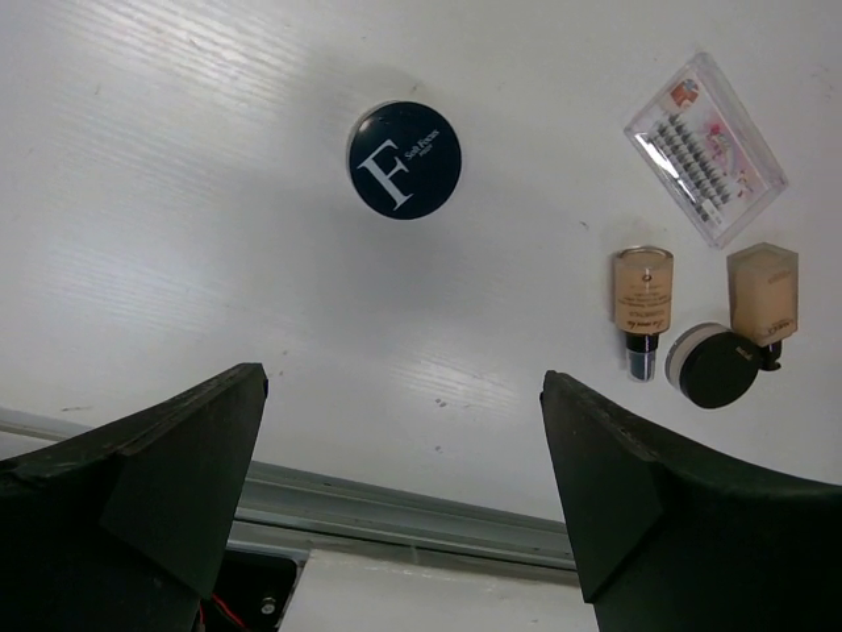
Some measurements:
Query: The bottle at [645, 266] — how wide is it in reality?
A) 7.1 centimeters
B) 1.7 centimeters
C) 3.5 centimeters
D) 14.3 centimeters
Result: C) 3.5 centimeters
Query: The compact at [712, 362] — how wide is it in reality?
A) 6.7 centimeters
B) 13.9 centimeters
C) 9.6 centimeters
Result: A) 6.7 centimeters
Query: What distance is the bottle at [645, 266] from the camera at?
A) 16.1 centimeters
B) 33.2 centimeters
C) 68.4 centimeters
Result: B) 33.2 centimeters
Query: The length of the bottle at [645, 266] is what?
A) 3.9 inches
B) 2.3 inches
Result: A) 3.9 inches
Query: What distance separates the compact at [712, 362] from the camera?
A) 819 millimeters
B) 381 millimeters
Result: B) 381 millimeters
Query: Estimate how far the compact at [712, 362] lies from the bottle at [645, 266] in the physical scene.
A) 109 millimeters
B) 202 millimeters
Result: A) 109 millimeters
